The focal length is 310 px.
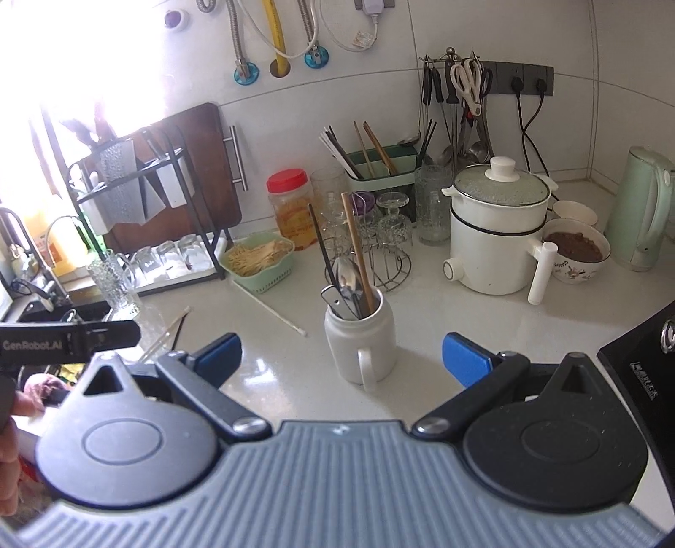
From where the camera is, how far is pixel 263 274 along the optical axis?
1.847 feet

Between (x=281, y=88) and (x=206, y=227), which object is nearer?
(x=281, y=88)

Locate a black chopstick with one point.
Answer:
[321, 245]

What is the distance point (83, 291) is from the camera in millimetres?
750

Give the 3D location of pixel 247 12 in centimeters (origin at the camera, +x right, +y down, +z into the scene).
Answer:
(-20.0, -52.5, 48.4)

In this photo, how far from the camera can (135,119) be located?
0.577 metres

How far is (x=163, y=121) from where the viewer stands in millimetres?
581

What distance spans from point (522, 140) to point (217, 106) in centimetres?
78.4

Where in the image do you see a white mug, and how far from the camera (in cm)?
[361, 337], 35.3 cm

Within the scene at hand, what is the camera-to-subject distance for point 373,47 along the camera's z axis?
0.565 m

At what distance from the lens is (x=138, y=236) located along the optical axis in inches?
26.08

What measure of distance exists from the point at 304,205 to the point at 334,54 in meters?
0.347

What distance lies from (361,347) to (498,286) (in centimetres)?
27.3

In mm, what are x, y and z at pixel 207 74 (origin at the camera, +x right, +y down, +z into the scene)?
(-299, -412, 555)

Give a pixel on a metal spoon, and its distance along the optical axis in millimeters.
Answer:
[348,274], 373 millimeters

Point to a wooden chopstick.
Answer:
(357, 249)

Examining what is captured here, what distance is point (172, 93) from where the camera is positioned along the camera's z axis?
0.566 m

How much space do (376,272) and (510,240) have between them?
0.867ft

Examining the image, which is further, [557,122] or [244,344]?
[557,122]

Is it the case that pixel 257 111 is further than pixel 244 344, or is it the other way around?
pixel 257 111

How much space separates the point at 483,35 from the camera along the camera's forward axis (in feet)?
1.796
